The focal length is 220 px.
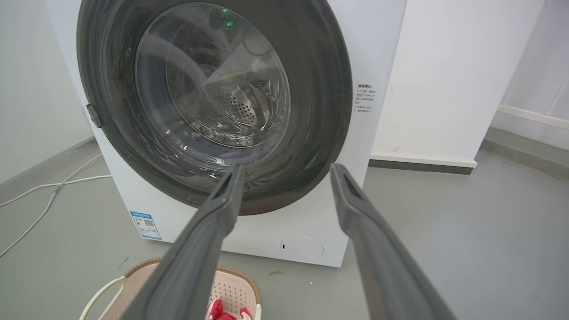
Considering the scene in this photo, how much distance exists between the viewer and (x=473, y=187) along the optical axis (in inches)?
37.70

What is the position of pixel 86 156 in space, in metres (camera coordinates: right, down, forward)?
(-1.109, -0.008, 1.204)

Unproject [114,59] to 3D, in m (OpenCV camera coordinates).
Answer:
(-0.304, -0.177, 0.383)

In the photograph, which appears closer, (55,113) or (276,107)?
(276,107)

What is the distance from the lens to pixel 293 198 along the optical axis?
44.4 cm

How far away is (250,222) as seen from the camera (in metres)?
0.57

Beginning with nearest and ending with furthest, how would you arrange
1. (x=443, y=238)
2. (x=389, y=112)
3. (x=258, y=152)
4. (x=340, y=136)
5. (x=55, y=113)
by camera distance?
(x=340, y=136) < (x=258, y=152) < (x=443, y=238) < (x=389, y=112) < (x=55, y=113)

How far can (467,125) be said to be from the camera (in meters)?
0.93

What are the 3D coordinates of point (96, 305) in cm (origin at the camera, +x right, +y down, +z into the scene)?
(-47.8, 37.7, 53.1)

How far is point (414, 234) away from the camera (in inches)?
29.11

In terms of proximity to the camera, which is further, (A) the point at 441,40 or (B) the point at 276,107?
(A) the point at 441,40

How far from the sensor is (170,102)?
0.47 meters

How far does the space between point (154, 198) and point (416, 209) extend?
0.91 metres

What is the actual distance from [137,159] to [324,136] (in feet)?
1.32

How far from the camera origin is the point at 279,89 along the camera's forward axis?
39.8 centimetres

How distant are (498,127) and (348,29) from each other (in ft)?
5.47

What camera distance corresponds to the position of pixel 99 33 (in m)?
0.36

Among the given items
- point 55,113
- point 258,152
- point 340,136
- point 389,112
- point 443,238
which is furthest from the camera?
point 55,113

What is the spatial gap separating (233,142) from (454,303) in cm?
69.0

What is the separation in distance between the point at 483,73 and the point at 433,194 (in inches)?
20.14

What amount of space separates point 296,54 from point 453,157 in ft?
3.43

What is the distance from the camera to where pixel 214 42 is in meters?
0.39
